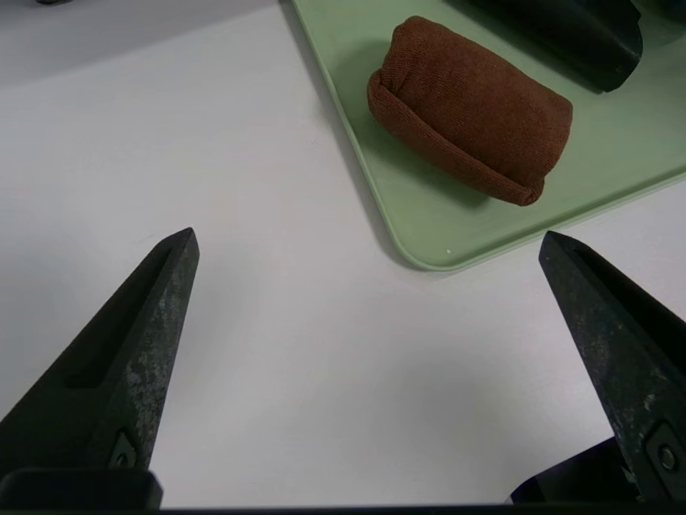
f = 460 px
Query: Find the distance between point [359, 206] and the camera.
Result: 31.0 centimeters.
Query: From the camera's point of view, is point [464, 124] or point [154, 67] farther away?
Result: Point [154, 67].
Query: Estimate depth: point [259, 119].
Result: 31.4 centimeters.
